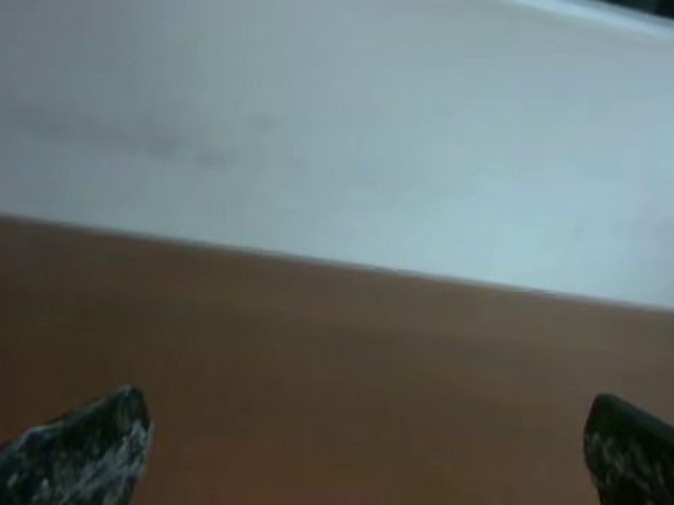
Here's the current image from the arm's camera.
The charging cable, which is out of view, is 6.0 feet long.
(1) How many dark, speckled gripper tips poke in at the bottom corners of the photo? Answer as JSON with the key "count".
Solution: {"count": 2}
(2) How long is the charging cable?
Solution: The charging cable is 6.0 feet long.
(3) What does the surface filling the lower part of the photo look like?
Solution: It is a plain, brown surface that looks like wood.
(4) Can you estimate how far the surface at 617,142 is from the pale wall located at 375,140? A rough figure will do.
Solution: Roughly 13 in.
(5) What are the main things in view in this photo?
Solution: Brown surface, pale surface, dark speckled gripper tips
